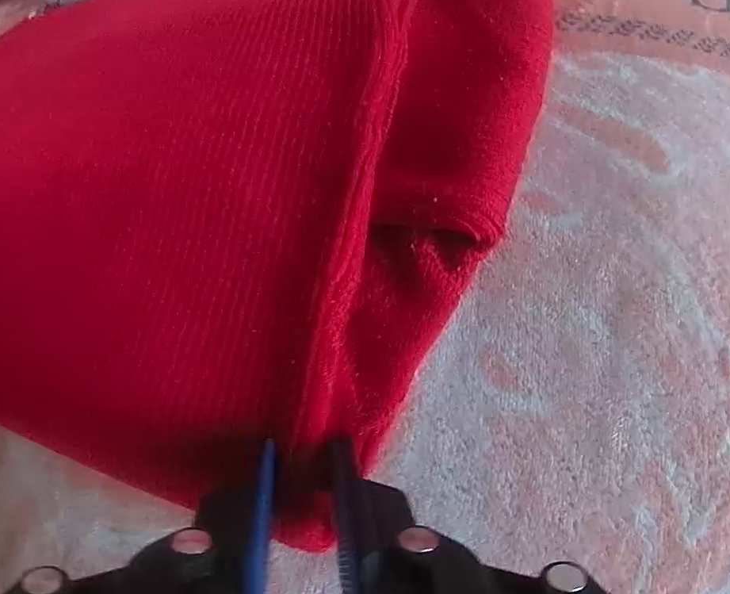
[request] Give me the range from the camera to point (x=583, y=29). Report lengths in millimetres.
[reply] Roughly 163 mm.
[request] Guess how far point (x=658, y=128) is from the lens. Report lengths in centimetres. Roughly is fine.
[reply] That's 14 cm.
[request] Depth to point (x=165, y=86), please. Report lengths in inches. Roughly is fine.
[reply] The depth is 7 in.
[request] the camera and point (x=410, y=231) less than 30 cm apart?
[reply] Yes.
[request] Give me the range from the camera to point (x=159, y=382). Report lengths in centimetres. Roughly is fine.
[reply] Around 13 cm.
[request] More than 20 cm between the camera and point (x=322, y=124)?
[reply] No.
